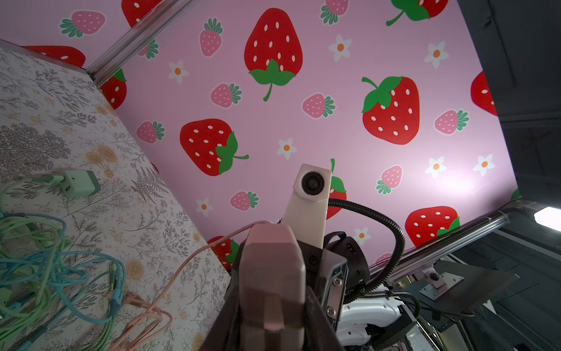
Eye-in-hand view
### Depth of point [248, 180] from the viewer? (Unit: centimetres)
65.1 centimetres

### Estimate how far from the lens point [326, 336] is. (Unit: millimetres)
63 millimetres

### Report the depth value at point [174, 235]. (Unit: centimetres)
52.5 centimetres

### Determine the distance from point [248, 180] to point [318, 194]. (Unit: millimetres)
475 millimetres

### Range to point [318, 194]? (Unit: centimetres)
19.4 centimetres

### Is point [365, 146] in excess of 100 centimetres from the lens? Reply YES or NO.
NO

